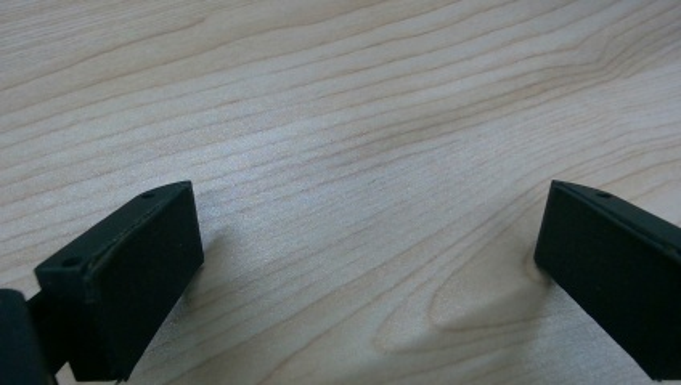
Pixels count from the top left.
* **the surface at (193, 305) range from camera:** 10.1 centimetres.
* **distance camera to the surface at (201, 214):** 11.3 centimetres.
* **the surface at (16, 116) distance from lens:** 12.8 centimetres.
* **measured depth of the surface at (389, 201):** 11.5 centimetres.
